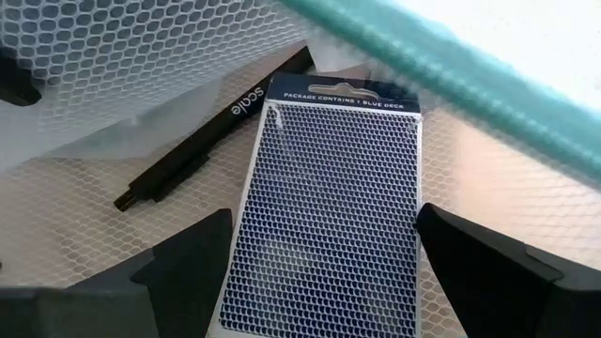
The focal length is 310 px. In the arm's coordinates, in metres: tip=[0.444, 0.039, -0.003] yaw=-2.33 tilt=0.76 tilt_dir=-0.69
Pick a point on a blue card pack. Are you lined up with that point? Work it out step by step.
Blue card pack: pixel (323, 207)
Going straight down, the gripper lands at: (329, 223)
Error right in the picture ≈ -0.002 m
Error up in the picture ≈ 0.006 m
Picture right, in the arm's axes = (cos(yaw), sin(yaw)) = (cos(-2.33), sin(-2.33)) = (-0.688, -0.725)
Picture up, in the arm's axes = (-sin(yaw), cos(yaw)) = (0.725, -0.688)
Move = error right × picture right + error up × picture up = -0.002 × (-0.688, -0.725) + 0.006 × (0.725, -0.688) = (0.006, -0.003) m
Target = tip + move = (0.444, 0.039) + (0.006, -0.003) = (0.450, 0.036) m
Distance to move = √(0.006² + (-0.003)²) = 0.007 m
Lined up (within 0.02 m)? 0.007 < 0.02, so yes
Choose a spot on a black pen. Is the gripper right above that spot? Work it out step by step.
Black pen: pixel (203, 141)
Going straight down, the gripper lands at: (329, 223)
Error right in the picture ≈ -0.054 m
Error up in the picture ≈ 0.038 m
Picture right, in the arm's axes = (cos(yaw), sin(yaw)) = (cos(-2.33), sin(-2.33)) = (-0.688, -0.725)
Picture up, in the arm's axes = (-sin(yaw), cos(yaw)) = (0.725, -0.688)
Move = error right × picture right + error up × picture up = -0.054 × (-0.688, -0.725) + 0.038 × (0.725, -0.688) = (0.065, 0.013) m
Target = tip + move = (0.444, 0.039) + (0.065, 0.013) = (0.509, 0.052) m
Distance to move = √(0.065² + 0.013²) = 0.066 m
Lined up (within 0.02 m)? 0.066 ≥ 0.02, so no
